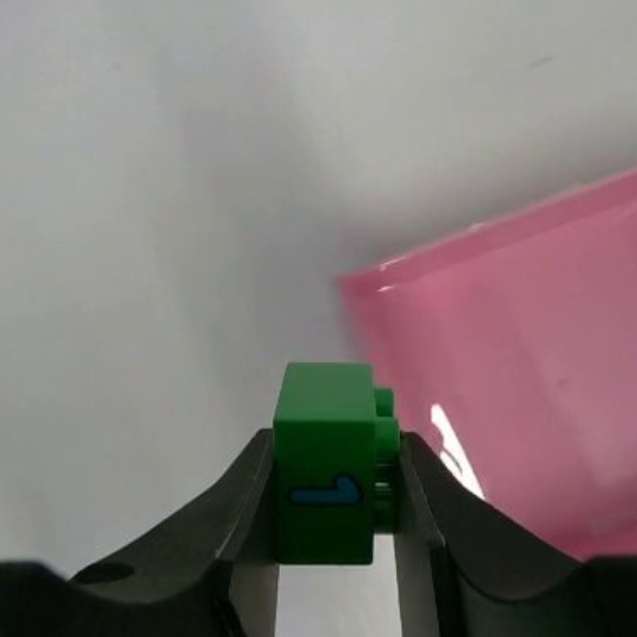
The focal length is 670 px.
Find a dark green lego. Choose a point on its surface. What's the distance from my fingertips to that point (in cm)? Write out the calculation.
Where the fingertips would meet: at (336, 445), depth ≈ 14.9 cm
Dark green lego: at (334, 426), depth ≈ 12.1 cm
Ahead = object depth - fingertip depth = 12.1 - 14.9 = -2.8 cm
Right of the fingertips ≈ 0.0 cm
Down from the fingertips ≈ -0.8 cm
Distance = √(ahead² + right² + down²) = √((-2.8)² + 0.0² + (-0.8)²) = 2.9 cm
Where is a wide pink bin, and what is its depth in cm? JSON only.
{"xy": [610, 353], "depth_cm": 31.1}
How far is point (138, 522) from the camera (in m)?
0.318
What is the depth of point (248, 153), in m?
0.323
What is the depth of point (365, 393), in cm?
13.2
